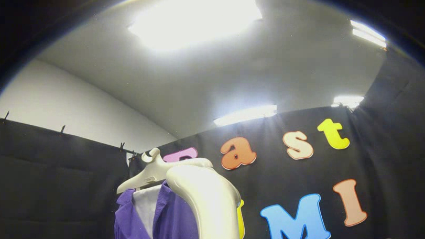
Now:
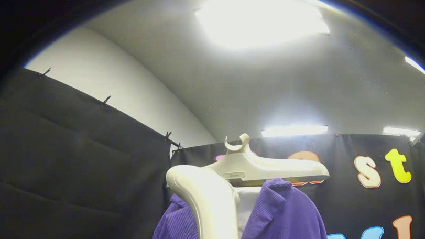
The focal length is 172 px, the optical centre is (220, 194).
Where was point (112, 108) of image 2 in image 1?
[68, 135]
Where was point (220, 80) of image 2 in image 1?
[163, 82]
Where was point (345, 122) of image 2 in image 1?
[293, 99]
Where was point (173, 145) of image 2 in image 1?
[128, 154]
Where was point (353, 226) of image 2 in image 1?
[290, 196]
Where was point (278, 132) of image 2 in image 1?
[228, 119]
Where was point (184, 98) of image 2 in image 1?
[133, 104]
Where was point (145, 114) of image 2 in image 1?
[100, 129]
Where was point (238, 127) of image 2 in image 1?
[190, 120]
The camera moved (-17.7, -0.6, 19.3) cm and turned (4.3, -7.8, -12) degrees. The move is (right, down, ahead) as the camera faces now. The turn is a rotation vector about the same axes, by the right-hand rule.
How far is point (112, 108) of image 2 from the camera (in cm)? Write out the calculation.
Match in image 1: (68, 135)
Lens distortion: too large to triangulate
Depth ≈ 80.7 cm
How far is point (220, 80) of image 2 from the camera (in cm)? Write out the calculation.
Match in image 1: (163, 82)
Lens distortion: too large to triangulate
Depth ≈ 193.4 cm
